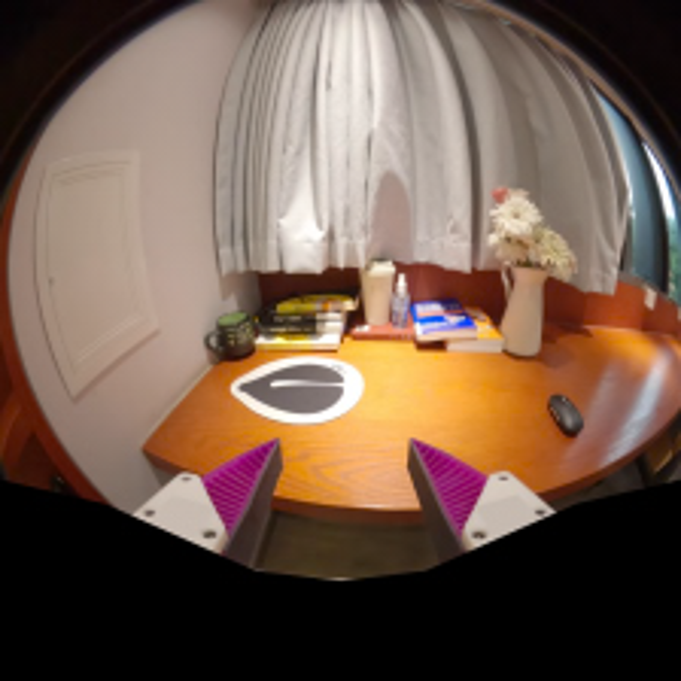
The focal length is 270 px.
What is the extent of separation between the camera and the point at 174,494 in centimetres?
7.8

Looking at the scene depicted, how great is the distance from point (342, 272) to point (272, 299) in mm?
247

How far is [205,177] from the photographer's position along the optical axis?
1.580 ft

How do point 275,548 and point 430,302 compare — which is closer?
point 430,302

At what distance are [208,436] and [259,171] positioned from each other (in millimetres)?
561

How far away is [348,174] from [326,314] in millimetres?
338

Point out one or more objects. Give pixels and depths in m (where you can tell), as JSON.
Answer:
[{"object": "small dark mouse", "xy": [566, 414]}, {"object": "white jug", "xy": [381, 296], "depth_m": 0.657}, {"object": "small dark pot", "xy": [235, 332], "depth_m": 0.582}, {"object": "blue book", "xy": [448, 320], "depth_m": 0.614}, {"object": "round wooden table", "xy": [427, 411], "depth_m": 0.421}]

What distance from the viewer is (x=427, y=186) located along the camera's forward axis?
1.974ft

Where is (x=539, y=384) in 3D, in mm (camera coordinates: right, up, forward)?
(418, -94, 437)

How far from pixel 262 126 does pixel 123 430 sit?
27.58 inches

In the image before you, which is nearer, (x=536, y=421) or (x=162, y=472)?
(x=536, y=421)

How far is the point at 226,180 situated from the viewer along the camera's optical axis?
52.7cm

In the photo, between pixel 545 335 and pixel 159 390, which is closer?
pixel 159 390

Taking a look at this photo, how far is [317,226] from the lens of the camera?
52.3cm

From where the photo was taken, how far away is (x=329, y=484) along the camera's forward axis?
0.31 metres

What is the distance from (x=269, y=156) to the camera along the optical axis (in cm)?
47.3

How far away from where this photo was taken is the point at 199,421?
422 mm

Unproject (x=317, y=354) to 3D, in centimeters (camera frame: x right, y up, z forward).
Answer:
(-5.5, -3.4, 62.3)
